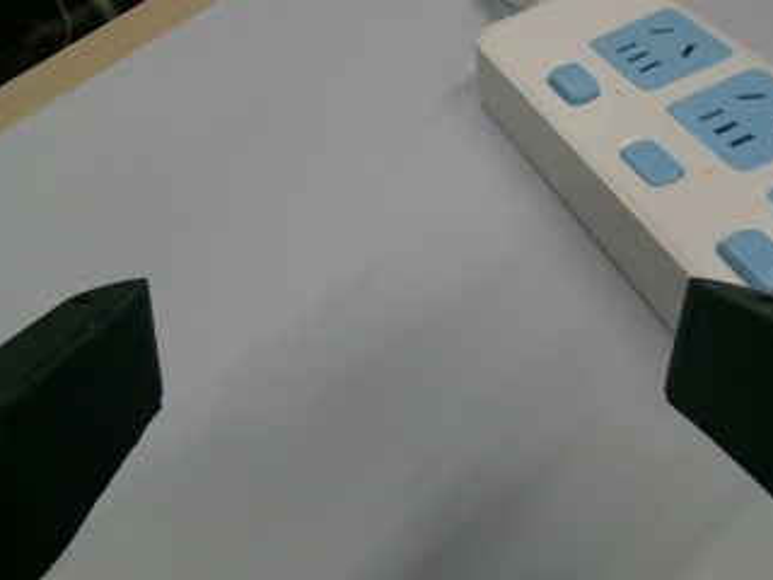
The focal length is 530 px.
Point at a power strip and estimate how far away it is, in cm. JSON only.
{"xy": [718, 175], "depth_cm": 15.0}
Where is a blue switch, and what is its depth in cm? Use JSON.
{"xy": [752, 254], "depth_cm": 13.4}
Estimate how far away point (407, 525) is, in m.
0.147
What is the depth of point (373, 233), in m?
0.203
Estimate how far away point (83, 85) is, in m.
0.297
